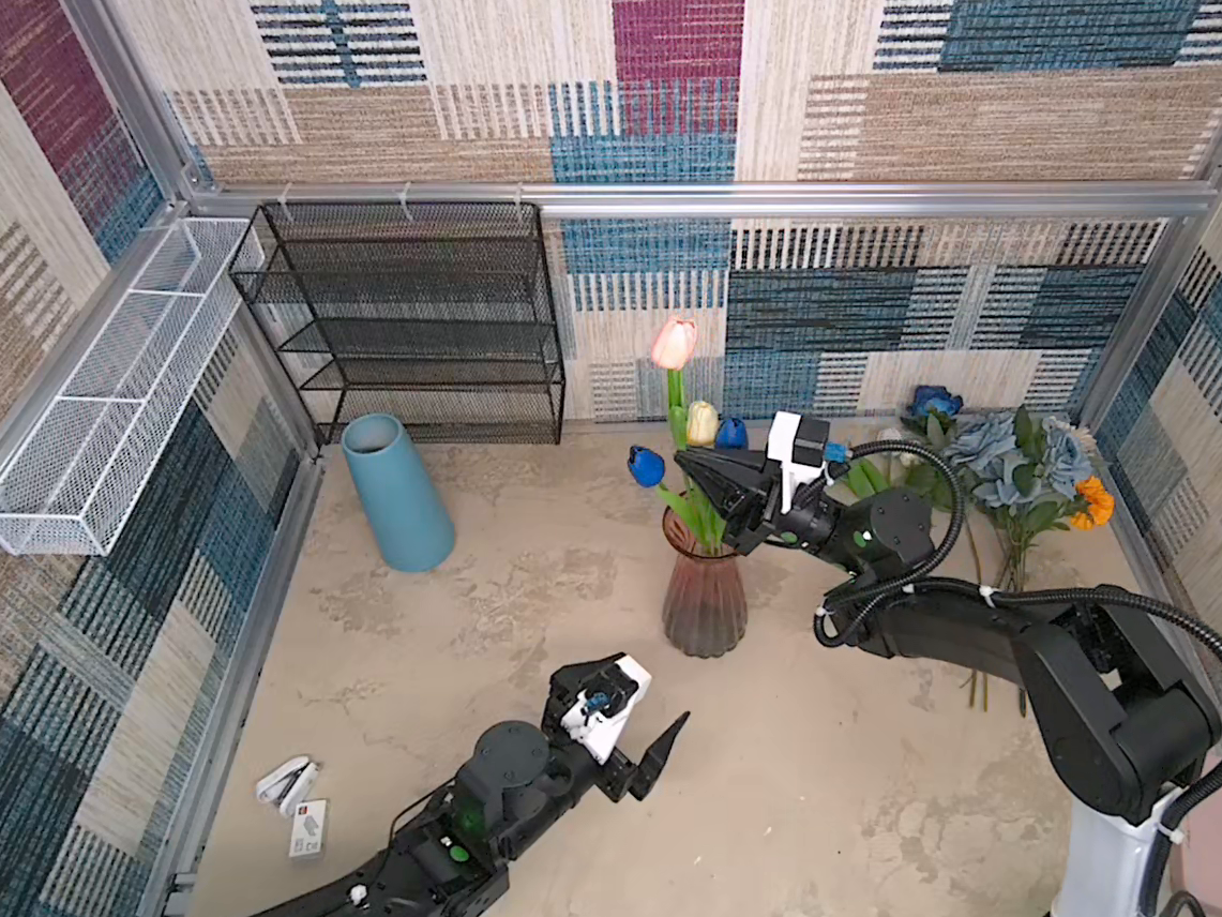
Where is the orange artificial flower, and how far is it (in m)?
(1101, 504), 1.097 m
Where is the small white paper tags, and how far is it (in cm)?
(288, 787), 86.0 cm
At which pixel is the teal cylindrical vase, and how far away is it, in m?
(412, 530), 1.049 m
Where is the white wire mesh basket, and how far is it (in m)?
(60, 491), 0.708 m
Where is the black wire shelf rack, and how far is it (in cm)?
(437, 318), 112.2 cm
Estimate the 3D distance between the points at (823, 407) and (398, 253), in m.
0.657
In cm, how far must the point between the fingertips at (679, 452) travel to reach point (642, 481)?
7.9
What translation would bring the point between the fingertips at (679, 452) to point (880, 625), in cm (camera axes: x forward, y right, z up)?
-3.1, 17.8, -15.5
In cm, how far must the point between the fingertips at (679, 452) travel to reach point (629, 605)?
33.4
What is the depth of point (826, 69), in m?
0.879
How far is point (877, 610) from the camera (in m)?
0.716
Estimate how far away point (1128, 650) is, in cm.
56.6
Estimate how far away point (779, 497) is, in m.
0.728
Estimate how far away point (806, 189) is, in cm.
98.8
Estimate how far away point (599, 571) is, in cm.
106.5
